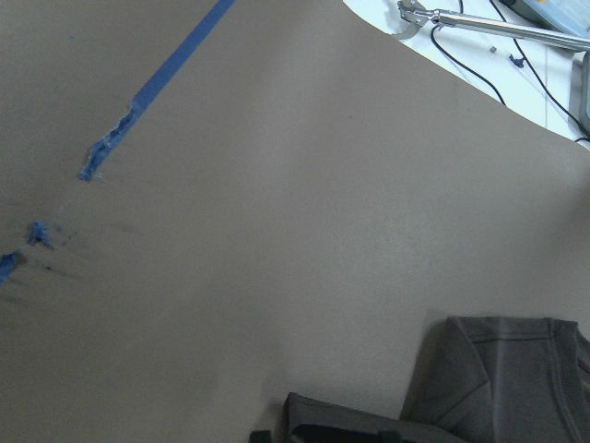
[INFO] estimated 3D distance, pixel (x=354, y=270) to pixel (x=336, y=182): 62 millimetres
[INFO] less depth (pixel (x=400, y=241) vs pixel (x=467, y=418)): pixel (x=467, y=418)
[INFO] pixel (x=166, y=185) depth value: 237 millimetres
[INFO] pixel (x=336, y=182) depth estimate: 282 millimetres
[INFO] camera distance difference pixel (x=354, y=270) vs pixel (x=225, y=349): 47 millimetres
